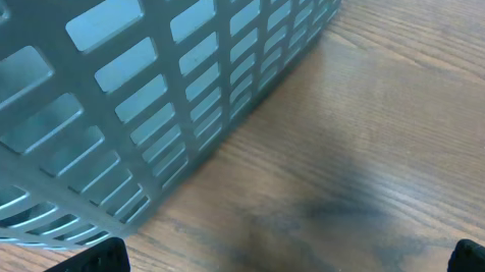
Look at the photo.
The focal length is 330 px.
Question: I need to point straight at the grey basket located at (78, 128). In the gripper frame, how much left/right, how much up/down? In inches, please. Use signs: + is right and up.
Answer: [-3.1, 0.8]

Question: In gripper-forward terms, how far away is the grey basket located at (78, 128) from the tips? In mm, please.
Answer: 44

